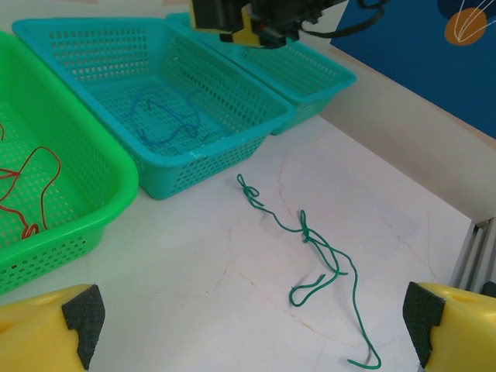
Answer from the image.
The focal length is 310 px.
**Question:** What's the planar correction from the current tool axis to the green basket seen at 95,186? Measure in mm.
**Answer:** 171 mm left, then 73 mm down

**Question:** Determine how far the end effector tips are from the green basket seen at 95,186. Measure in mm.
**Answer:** 296 mm

